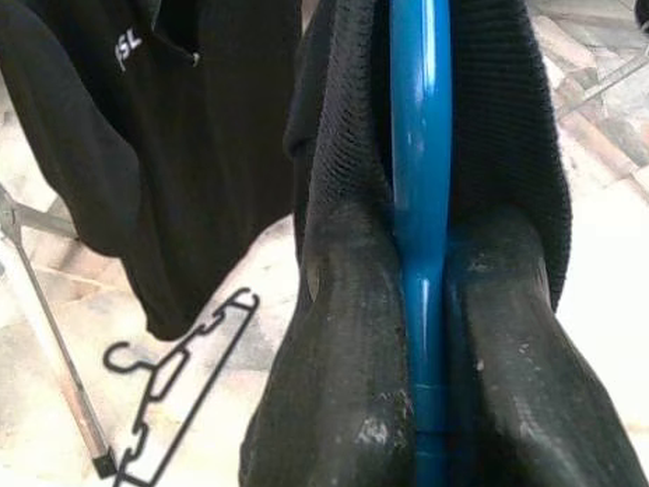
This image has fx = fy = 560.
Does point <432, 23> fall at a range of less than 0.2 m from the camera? Yep
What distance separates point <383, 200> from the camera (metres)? Around 0.091 m
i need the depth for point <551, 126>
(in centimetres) Around 9.0 cm
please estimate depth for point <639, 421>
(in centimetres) Around 78.8 cm
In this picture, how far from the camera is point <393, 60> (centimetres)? Around 7.8 cm
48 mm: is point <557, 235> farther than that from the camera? Yep
